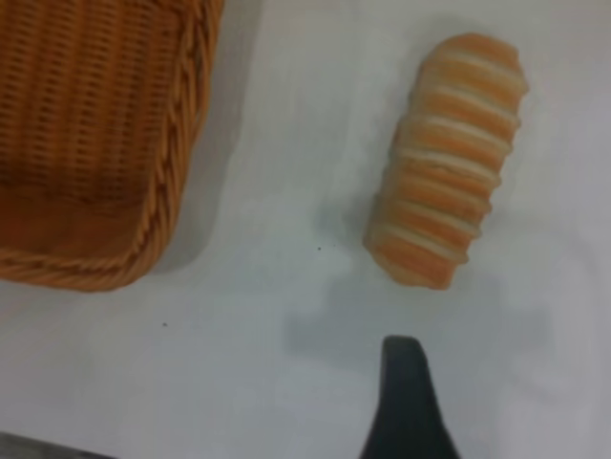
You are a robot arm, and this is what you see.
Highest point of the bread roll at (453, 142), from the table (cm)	4.4
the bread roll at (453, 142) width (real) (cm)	6.1
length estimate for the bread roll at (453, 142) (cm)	14.2
